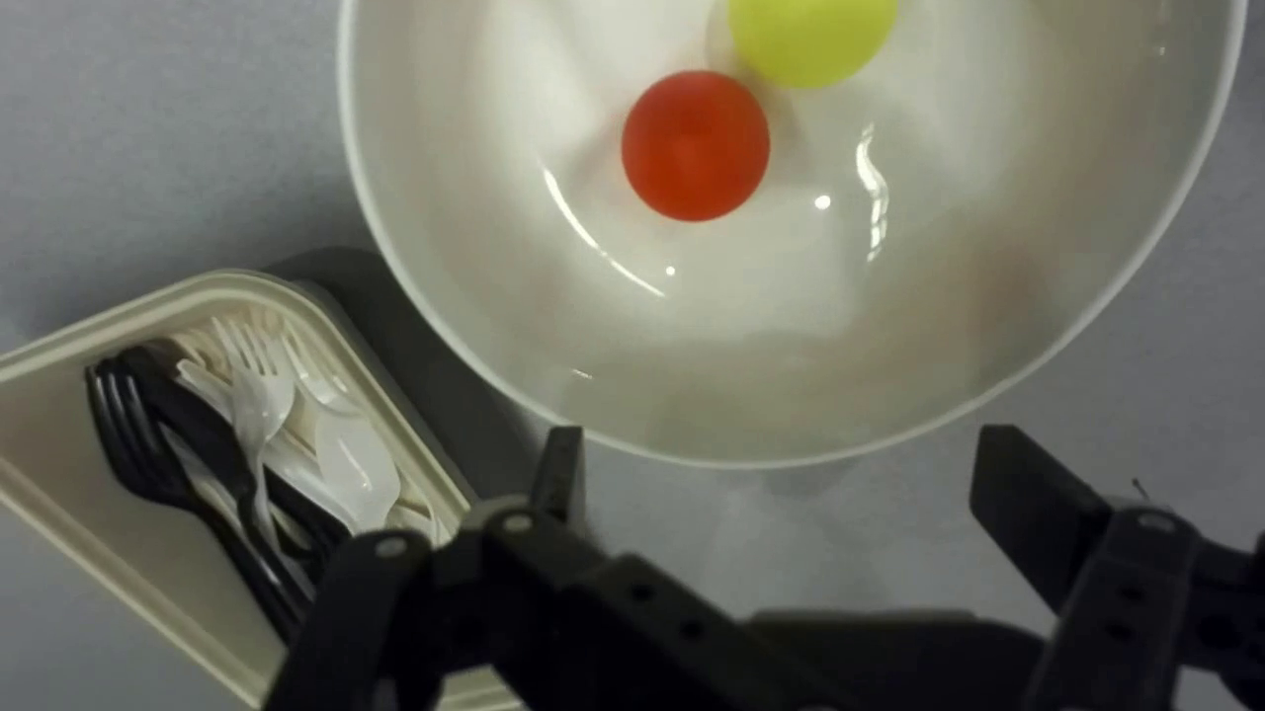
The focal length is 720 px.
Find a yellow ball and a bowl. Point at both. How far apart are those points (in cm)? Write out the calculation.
Yellow ball: pixel (810, 36), depth ≈ 17.6 cm
Bowl: pixel (771, 396), depth ≈ 21.6 cm
Difference across the image ≈ 9.0 cm
Depth difference = 21.6 - 17.6 = 4.0 cm
Distance = sqrt(difference across the image^2 + depth difference^2) = sqrt(9.0^2 + 4.0^2) = 9.8 cm
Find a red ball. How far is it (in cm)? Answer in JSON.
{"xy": [694, 146], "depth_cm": 18.4}
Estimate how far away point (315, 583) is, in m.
0.330
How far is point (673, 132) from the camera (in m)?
0.184
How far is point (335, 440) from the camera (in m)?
0.288
